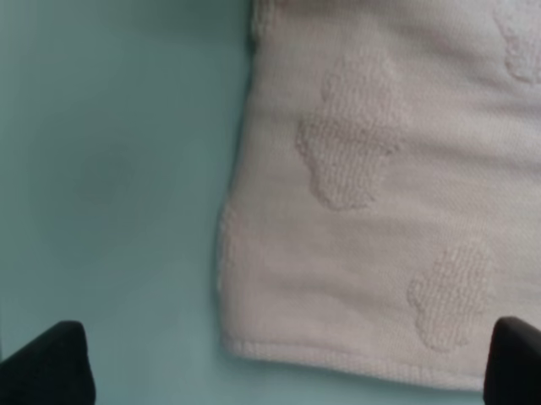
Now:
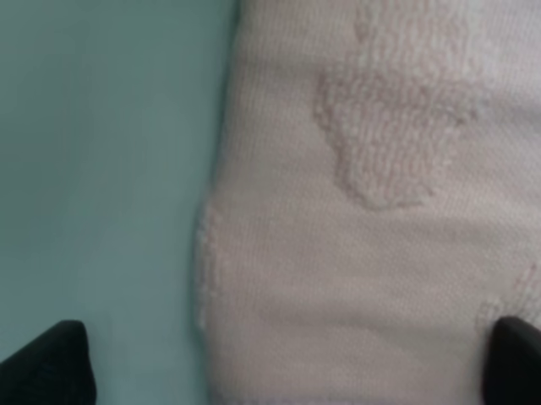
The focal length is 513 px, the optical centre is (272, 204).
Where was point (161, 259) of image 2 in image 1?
[192, 244]
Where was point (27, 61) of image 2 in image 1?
[114, 109]
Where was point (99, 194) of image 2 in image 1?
[153, 198]
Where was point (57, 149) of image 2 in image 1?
[128, 167]
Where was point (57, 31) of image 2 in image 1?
[135, 91]
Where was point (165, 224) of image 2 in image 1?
[196, 220]
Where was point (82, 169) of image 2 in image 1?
[143, 180]
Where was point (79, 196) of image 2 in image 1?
[139, 199]
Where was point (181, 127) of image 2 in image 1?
[211, 154]
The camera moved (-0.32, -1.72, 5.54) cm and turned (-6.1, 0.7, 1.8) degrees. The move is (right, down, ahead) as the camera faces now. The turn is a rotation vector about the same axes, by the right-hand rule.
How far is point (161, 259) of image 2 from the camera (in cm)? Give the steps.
In image 1: (192, 244)
Lens distortion: small
Without the rotation = (192, 244) rotated by (6.1, -0.7, -1.8) degrees = (186, 192)
Parallax in y = 192 - 259 = -67 px
Pixels from centre = 192 - 204 = -12 px
Depth = (focal length · move down - pixels from centre · move ahead) / parallax = (513 · (-1.72) - (-12) · 5.54) / (-67) = (-882.36 - (-66.48)) / (-67) = -815.88 / (-67) = 12.2 cm
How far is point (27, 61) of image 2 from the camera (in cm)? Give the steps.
In image 1: (114, 109)
Lens distortion: small
Without the rotation = (114, 109) rotated by (6.1, -0.7, -1.8) degrees = (99, 56)
Parallax in x = 99 - 27 = 72 px
Pixels from centre = 99 - 272 = -173 px
Depth = (focal length · move right - pixels from centre · move ahead) / parallax = (513 · (-0.32) - (-173) · 5.54) / 72 = (-164.16 - (-958.42)) / 72 = 794.26 / 72 = 11.0 cm
